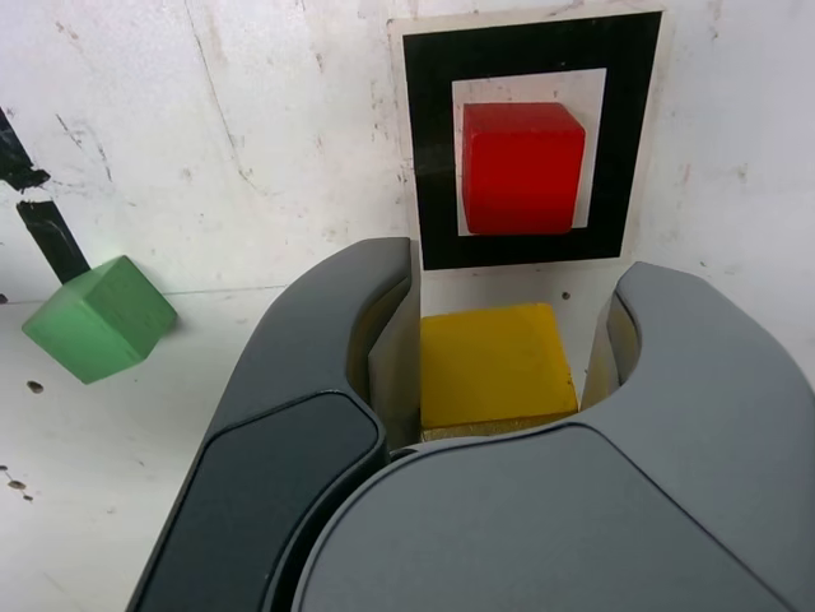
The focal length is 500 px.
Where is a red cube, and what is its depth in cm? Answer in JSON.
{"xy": [522, 156], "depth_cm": 17.6}
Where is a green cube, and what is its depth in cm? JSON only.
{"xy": [99, 325], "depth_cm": 22.7}
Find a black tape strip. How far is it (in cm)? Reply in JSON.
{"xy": [43, 219], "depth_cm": 24.0}
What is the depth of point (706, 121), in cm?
20.5
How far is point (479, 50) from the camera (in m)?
0.192
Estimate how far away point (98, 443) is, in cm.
34.0
